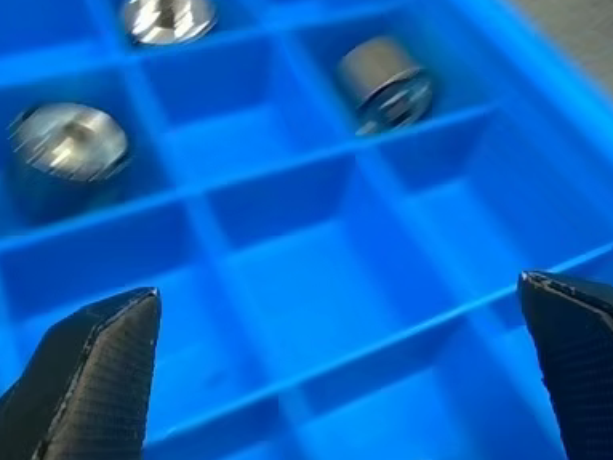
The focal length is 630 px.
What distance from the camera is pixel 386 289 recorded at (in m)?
0.188

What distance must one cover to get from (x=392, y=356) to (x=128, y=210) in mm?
75

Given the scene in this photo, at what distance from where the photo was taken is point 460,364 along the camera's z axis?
16.5 cm

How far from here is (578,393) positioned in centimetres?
8.8

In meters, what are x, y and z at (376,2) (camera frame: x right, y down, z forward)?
(0.026, -0.085, 0.233)

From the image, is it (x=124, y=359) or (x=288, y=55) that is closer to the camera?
(x=124, y=359)

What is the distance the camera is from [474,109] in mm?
197

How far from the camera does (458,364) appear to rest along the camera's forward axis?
0.542 ft

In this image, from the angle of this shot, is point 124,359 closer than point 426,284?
Yes

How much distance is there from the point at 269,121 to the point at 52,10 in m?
0.084

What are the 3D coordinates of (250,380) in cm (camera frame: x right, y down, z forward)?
(-1.5, 3.9, 16.3)

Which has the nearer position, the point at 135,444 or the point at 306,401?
the point at 135,444

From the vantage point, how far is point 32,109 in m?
0.176

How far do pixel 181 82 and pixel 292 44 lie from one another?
0.125 ft

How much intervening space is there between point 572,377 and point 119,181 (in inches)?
5.13

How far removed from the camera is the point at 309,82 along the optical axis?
0.198m

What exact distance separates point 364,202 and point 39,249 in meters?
0.091

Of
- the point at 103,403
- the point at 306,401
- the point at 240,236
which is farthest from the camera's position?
the point at 240,236

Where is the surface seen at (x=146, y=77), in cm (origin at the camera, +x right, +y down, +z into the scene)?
(-4.9, -4.7, 19.1)

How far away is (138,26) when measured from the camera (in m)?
0.210

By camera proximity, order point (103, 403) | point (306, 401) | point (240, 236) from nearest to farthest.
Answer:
1. point (103, 403)
2. point (306, 401)
3. point (240, 236)

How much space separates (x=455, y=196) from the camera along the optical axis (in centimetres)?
21.5

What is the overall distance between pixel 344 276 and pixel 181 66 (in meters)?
0.083
